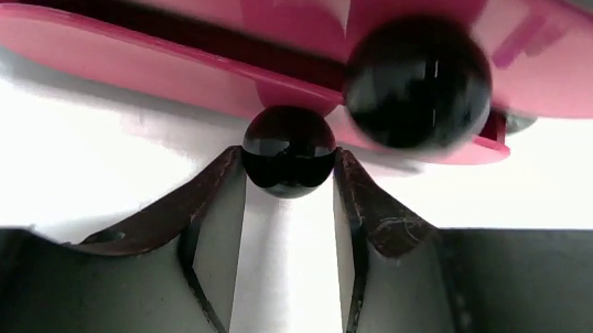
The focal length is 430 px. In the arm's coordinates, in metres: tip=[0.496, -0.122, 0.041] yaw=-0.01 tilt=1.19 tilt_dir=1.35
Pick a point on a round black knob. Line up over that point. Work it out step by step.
Round black knob: at (289, 141)
Spot straight below the gripper: (289, 158)
Gap right in the image ≈ -0.008 m
Gap up in the image ≈ 0.002 m
Image right, in the arm's axes = (cos(yaw), sin(yaw)) = (cos(-0.01), sin(-0.01)) = (1.000, -0.010)
Image up, in the arm's axes = (-sin(yaw), cos(yaw)) = (0.010, 1.000)
Move = gap right × image right + gap up × image up = -0.008 × (1.000, -0.010) + 0.002 × (0.010, 1.000) = (-0.008, 0.002) m
New position = tip + move = (0.496, -0.122) + (-0.008, 0.002) = (0.488, -0.120) m
Distance to move = √((-0.008)² + 0.002²) = 0.008 m
Lined up already (within 0.02 m)? 0.008 < 0.02, so yes
